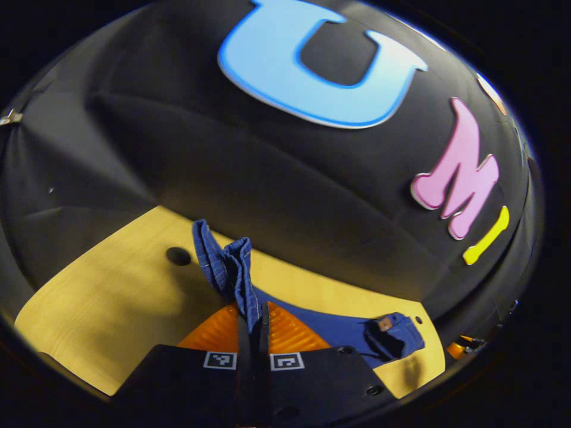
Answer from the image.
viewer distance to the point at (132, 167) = 300 mm
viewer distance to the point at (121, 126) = 237 mm
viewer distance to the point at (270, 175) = 323 mm
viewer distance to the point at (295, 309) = 318 mm
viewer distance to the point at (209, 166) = 316 mm
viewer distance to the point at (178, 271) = 295 mm
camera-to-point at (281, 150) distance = 293 mm
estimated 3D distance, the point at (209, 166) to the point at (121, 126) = 230 mm
